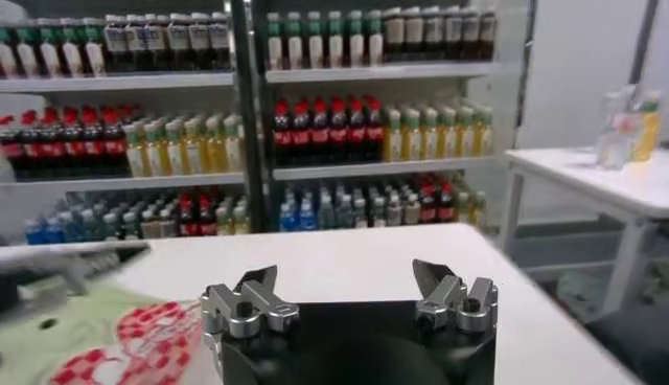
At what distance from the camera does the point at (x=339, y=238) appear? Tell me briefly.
The depth is 0.62 m.
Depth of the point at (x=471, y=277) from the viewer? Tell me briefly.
Estimated at 0.50 m.
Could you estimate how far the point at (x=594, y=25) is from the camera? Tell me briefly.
1.82 m or so.
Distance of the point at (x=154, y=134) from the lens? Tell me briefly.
That's 1.29 m.
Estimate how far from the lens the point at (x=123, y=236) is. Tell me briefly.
I'd say 1.39 m.
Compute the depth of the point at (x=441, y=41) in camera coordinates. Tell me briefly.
I'd say 1.29 m.
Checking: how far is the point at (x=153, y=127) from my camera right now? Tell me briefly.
Looks like 1.29 m.
